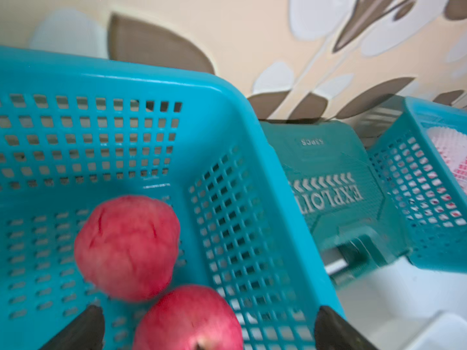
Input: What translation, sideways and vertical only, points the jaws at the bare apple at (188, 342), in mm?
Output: left 12 / down 35
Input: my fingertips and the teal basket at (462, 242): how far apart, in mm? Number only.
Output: 370
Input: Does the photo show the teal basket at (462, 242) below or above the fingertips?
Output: above
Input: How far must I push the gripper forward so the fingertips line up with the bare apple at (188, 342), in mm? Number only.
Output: 10
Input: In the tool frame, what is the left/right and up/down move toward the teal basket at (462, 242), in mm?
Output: right 322 / down 89
